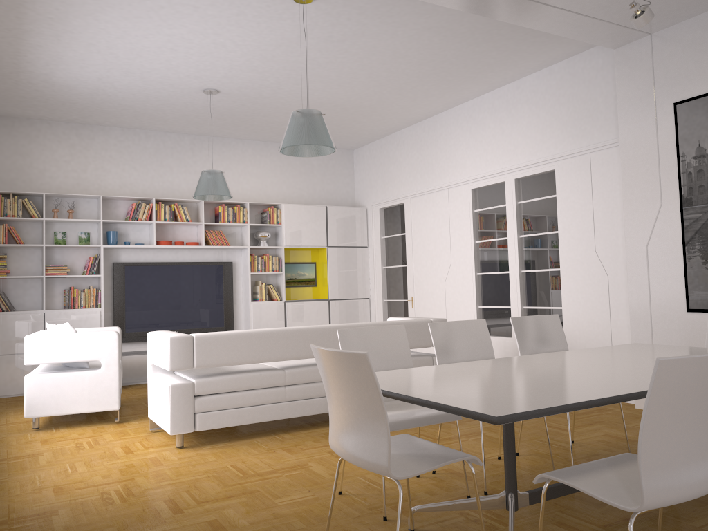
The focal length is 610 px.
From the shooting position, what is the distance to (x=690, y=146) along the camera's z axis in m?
5.10

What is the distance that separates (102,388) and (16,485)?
68.3 inches

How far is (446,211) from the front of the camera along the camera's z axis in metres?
8.19

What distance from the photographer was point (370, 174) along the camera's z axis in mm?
9877

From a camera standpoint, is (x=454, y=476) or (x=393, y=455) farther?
(x=454, y=476)

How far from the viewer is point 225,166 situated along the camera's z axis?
9235 mm

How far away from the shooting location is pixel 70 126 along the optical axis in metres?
8.20

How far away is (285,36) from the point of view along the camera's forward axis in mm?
5658

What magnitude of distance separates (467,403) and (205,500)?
1904 mm

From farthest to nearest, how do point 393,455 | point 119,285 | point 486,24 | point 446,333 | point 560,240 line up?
1. point 119,285
2. point 560,240
3. point 486,24
4. point 446,333
5. point 393,455

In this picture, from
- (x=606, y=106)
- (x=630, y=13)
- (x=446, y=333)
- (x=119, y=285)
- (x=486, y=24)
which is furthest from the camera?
(x=119, y=285)

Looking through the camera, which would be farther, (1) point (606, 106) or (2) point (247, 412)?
(1) point (606, 106)

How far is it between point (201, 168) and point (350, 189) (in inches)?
99.7

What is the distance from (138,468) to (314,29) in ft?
12.8

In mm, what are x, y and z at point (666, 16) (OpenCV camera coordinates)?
(2581, -1951, 5058)

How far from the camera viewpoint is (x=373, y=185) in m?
9.80

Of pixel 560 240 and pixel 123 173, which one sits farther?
pixel 123 173

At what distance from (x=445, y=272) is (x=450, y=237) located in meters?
0.47

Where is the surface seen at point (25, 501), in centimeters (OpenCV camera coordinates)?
(-189, 143, 352)

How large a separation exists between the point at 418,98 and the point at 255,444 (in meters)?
4.76

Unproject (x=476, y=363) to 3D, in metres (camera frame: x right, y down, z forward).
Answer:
(0.68, 0.62, 3.43)

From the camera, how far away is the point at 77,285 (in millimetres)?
8039

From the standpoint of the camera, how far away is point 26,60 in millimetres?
6021
